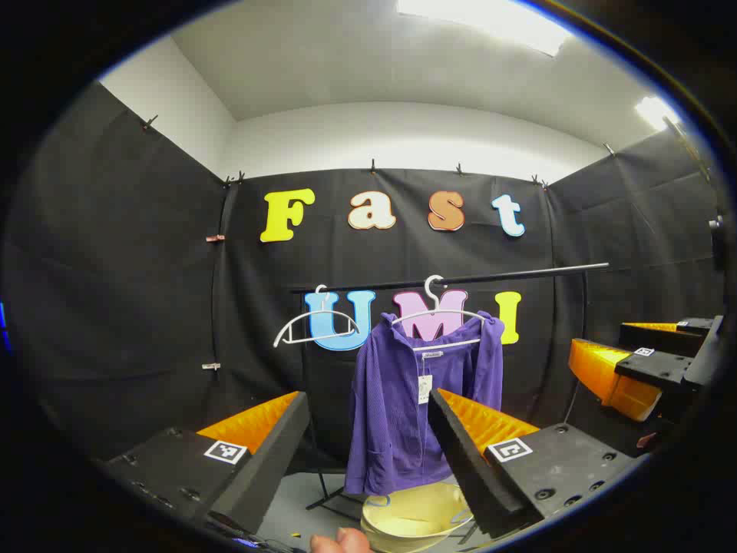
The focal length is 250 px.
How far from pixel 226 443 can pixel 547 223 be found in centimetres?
158.7

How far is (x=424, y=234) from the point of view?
1156 mm

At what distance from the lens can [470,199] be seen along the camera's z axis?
1.169 m

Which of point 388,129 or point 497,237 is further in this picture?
point 388,129

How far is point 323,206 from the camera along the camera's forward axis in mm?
1192

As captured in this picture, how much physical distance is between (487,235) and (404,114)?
151.8 centimetres

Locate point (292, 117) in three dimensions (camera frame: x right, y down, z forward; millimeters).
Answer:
(-675, -1631, 1701)

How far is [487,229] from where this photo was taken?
114.0 cm

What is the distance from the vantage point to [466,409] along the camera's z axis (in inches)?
4.48

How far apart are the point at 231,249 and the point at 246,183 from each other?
46.4 centimetres

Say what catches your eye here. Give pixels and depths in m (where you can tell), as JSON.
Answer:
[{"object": "black rail", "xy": [490, 277]}, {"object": "purple shirt", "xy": [413, 399], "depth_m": 0.543}, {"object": "white hanger", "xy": [440, 315]}, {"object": "pale yellow hamper", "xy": [413, 518]}]

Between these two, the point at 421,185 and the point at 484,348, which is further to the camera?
the point at 421,185

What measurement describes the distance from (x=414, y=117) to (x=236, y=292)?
2054 mm

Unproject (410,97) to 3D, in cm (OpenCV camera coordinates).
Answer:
(39.7, -189.1, 167.0)

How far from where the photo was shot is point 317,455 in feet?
3.292

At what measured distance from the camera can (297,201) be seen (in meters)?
1.195

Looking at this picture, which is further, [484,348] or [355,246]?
[355,246]

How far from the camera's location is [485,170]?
1258mm
